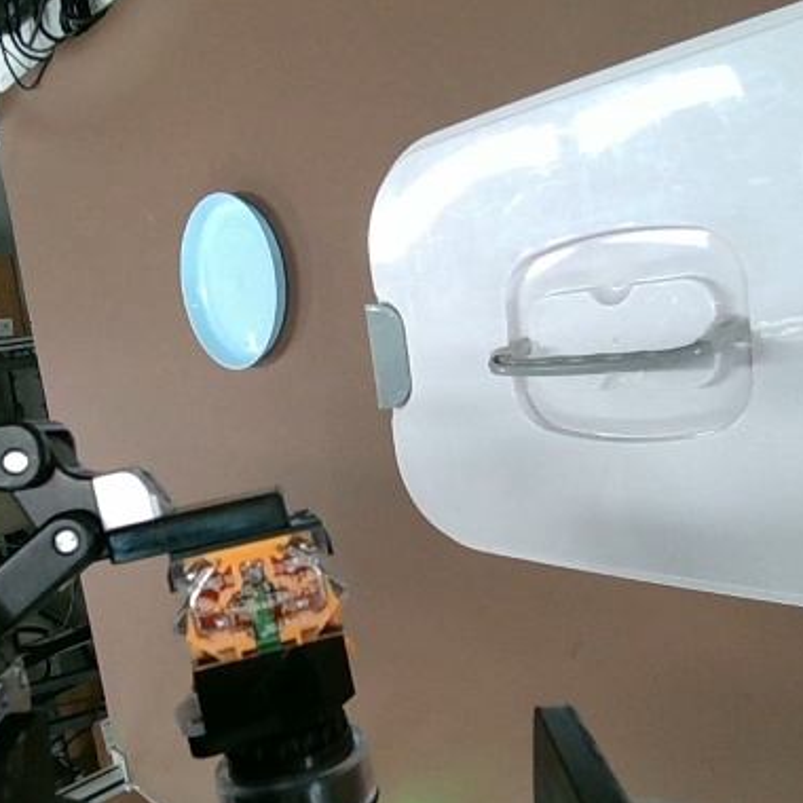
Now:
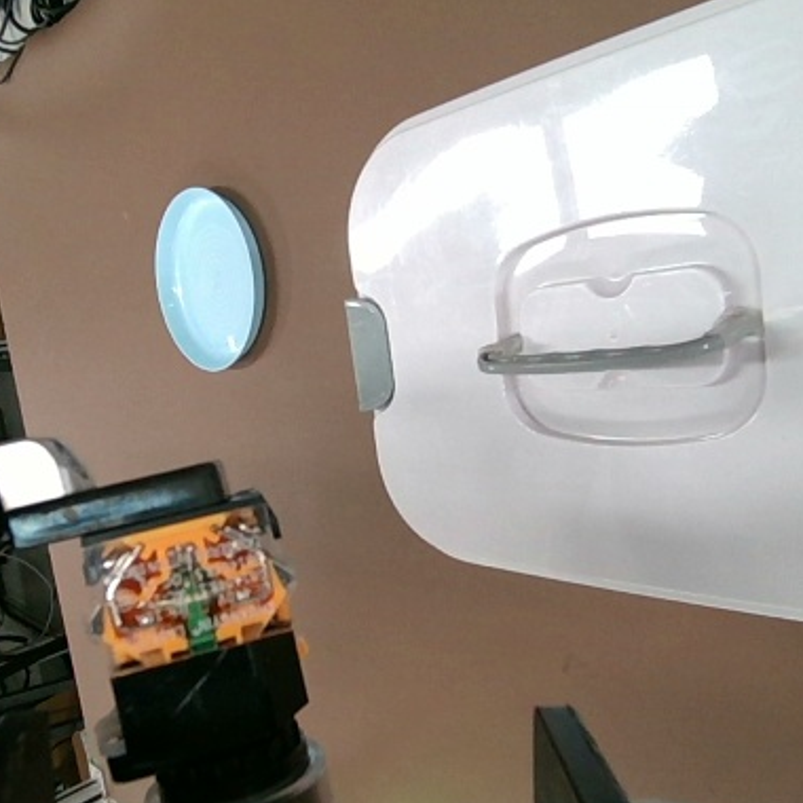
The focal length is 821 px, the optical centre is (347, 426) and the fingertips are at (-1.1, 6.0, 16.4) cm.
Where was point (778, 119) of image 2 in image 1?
[764, 145]
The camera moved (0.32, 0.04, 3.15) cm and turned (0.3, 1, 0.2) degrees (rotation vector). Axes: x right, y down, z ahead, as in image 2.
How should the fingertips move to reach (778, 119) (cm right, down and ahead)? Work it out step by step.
Same point in image 1: (764, 145)
Lens distortion: small
Corrected for the turn = (764, 145) rotated by (-0.3, -1, -0.2) degrees = (744, 151)
Shift in x = 744 - 778 = -34 px
Pixels from centre = 744 - 347 = 397 px
Depth = (focal length * move right - pixels from centre * move ahead) / shift = (821 * 0.32 - 397 * 3.15) / (-34) = (262.72 - 1250.55) / (-34) = -987.83 / (-34) = 29.1 cm
Right of the camera ~ 15.5 cm
Down from the camera ~ -11.0 cm
Offset = (right, down, depth) - fingertips = (15.5, -11.0, 29.1) - (-1.1, 6.0, 16.4) = (16.6, -17.0, 12.7) cm
Would closing now pinch that exact spot? no
